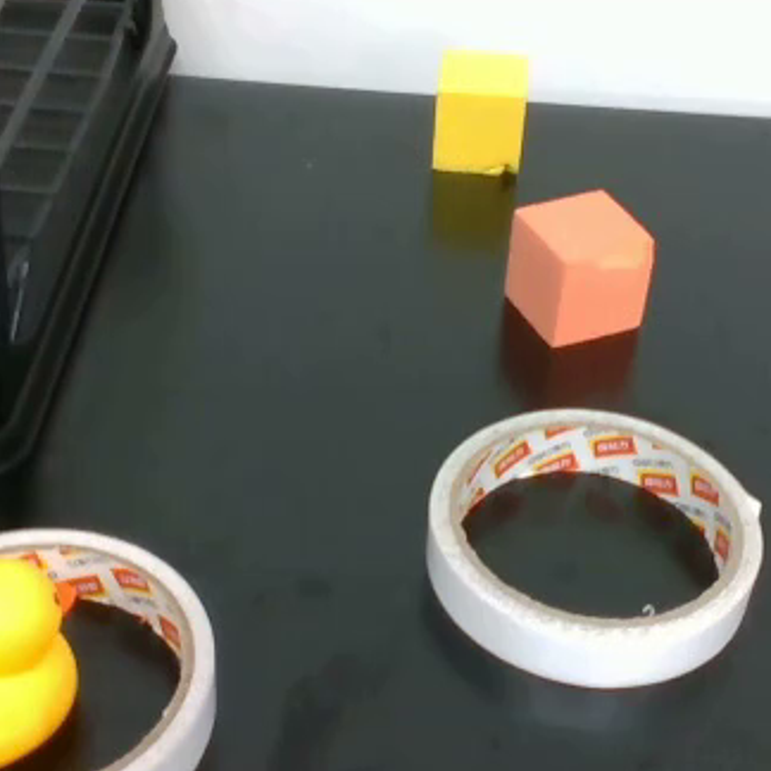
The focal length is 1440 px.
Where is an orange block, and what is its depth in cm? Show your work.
Pixel: (581, 258)
Edge pixels: (506, 284), (652, 253)
Size in the image = sqrt((652 - 506)^2 + (284 - 253)^2) = 149 px
True size: about 5.3 cm
Depth = focal length * true size / size in the image = 1440 * 5.3 / 149 = 51.2 cm
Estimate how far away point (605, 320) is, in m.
0.492
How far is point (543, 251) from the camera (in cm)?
48.1
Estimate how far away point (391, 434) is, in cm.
45.5
